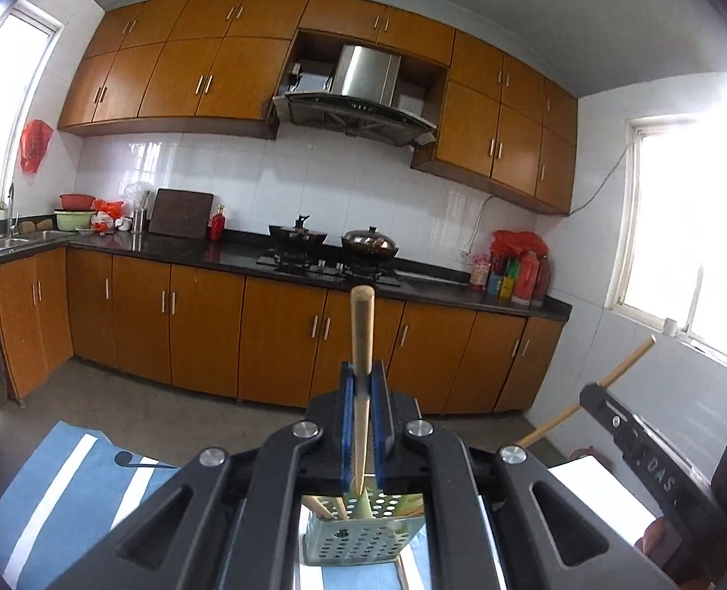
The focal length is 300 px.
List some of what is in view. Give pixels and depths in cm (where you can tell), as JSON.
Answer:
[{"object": "chopstick", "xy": [362, 330]}, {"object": "dark counter", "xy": [176, 254], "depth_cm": 125.1}, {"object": "lidded wok", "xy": [369, 242], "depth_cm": 154.1}, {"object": "perforated green holder", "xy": [358, 537], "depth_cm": 25.2}, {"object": "blue-striped cloth", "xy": [75, 473]}]

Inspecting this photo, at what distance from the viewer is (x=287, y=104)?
131.6cm

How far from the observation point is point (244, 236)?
175.1 cm

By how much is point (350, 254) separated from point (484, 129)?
110.0 centimetres

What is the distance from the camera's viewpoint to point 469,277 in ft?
6.824

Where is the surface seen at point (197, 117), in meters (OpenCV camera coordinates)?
(-0.879, -0.942, 1.221)

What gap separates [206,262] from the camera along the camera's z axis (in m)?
1.236

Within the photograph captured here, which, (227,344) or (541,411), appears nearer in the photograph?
(227,344)

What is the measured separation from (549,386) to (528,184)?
4.414 feet

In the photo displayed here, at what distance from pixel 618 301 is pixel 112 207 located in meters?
3.287

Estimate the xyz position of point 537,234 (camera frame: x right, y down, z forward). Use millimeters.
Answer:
(1369, -480, 2070)

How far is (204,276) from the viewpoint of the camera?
1240mm

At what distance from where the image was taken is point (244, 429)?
1.294m

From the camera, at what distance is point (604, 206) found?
141.4cm

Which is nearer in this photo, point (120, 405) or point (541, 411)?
point (120, 405)

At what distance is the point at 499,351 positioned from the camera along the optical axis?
5.337 ft

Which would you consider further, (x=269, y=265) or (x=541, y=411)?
(x=541, y=411)

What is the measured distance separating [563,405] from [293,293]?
1.777 m
